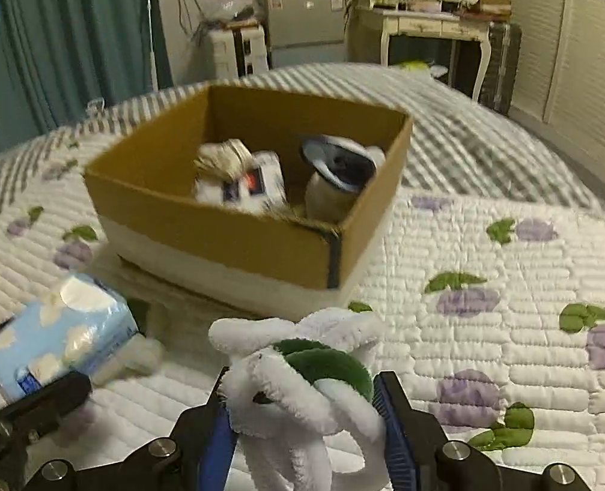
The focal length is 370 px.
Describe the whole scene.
A gripper holds a fluffy white and green item above a quilt with a purple and green pattern. An open cardboard box with a few items inside sits on the quilt, and a light blue packet lies to the left. Behind are a checked cover, a teal curtain, a pale desk and other furniture.
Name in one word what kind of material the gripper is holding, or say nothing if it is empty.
Fabric
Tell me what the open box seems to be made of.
The open box seems to be made of cardboard.
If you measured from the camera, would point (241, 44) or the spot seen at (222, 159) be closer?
spot seen at (222, 159)
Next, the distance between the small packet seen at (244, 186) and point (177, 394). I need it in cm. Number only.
17.3
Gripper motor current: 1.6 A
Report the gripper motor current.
1.6 A
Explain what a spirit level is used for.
A spirit level is used to check whether a surface is perfectly horizontal or vertical.
